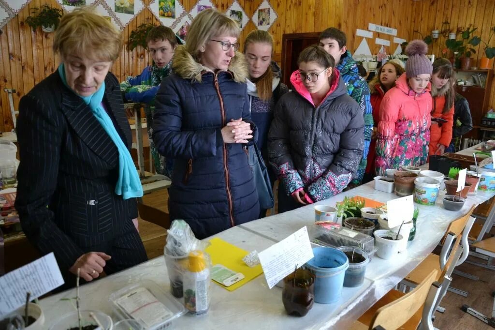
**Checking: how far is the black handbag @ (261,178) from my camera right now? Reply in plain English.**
In this image, the depth of the black handbag @ (261,178) is roughly 227.0 cm.

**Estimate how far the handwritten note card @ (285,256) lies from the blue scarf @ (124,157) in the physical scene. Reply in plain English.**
The distance of the blue scarf @ (124,157) from the handwritten note card @ (285,256) is about 59.1 cm.

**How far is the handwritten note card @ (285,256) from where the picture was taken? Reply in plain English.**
From the lens, the handwritten note card @ (285,256) is about 136.9 cm away.

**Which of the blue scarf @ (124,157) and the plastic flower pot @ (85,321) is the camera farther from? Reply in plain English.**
Looking at the blue scarf @ (124,157) and the plastic flower pot @ (85,321), the one further back is the blue scarf.

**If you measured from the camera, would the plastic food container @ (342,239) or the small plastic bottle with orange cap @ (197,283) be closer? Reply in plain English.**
Comparing the plastic food container @ (342,239) with the small plastic bottle with orange cap @ (197,283), the nearer to the camera is the small plastic bottle with orange cap.

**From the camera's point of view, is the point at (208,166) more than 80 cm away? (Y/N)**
Y

